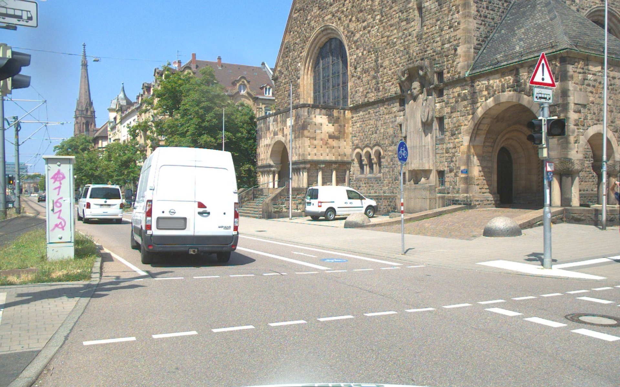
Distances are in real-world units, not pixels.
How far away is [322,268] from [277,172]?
2682cm

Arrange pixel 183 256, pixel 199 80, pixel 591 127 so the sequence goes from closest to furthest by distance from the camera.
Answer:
pixel 183 256 < pixel 591 127 < pixel 199 80

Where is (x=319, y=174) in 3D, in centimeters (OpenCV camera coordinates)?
(27, -98, 3378)

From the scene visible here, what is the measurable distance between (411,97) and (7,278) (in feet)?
79.4

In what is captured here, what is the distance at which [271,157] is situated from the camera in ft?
123

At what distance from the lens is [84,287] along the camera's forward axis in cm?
840

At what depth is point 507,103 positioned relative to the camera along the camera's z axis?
23909mm

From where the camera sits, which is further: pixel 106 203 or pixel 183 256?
pixel 106 203

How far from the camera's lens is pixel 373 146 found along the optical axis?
3253 centimetres

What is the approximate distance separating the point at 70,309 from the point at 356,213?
59.1ft

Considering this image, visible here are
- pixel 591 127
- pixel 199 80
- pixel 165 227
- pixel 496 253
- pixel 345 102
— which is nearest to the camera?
pixel 165 227

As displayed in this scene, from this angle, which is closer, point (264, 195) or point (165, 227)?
point (165, 227)

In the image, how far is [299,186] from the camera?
33.9 m

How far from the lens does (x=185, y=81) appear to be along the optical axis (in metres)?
54.8

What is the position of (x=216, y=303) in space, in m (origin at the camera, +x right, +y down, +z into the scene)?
(-1.41, 1.54, 7.42)

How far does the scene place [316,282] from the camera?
31.8ft

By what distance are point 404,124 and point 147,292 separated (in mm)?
22855

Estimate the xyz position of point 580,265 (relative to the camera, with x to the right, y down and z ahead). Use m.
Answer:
(6.13, 1.65, 12.03)

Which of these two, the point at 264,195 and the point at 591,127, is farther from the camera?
the point at 264,195

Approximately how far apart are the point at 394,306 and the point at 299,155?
26427mm

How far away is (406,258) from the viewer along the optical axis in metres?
13.4

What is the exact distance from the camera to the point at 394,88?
30.8 metres

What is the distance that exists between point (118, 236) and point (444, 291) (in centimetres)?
1460
